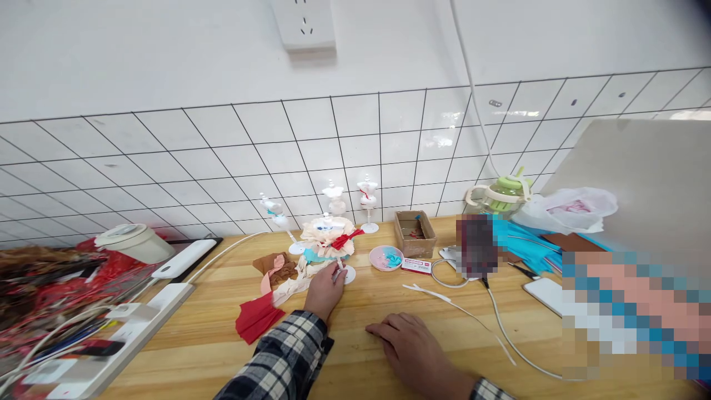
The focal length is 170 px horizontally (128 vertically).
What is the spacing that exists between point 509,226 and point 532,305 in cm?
23.8

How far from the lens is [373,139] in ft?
1.390

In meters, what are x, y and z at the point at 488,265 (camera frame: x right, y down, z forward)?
(0.284, 0.186, 0.387)

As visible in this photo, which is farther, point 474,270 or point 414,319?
point 474,270

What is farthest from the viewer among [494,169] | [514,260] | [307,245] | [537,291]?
[494,169]

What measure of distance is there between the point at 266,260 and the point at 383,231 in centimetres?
37.2

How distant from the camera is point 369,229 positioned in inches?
23.66

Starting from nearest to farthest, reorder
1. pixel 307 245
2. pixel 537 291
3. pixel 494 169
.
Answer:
pixel 307 245 → pixel 537 291 → pixel 494 169

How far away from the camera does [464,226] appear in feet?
1.308

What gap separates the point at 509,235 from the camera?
46.6 centimetres

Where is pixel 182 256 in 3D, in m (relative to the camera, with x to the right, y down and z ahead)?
(-0.508, 0.203, 0.489)

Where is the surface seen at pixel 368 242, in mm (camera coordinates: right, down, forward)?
(22, 168, 554)

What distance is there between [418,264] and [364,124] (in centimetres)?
47.1

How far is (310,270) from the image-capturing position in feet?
1.494

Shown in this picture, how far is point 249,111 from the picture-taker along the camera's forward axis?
1.200ft

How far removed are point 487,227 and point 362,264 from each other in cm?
32.7

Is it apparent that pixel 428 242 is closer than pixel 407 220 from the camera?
Yes

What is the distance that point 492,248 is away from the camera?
1.267ft

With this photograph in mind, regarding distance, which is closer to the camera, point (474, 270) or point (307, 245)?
point (307, 245)

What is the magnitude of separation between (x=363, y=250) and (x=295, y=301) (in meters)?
0.227

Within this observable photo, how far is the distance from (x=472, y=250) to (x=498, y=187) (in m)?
0.258

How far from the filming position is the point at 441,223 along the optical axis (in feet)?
2.143

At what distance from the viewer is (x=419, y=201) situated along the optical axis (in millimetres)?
660
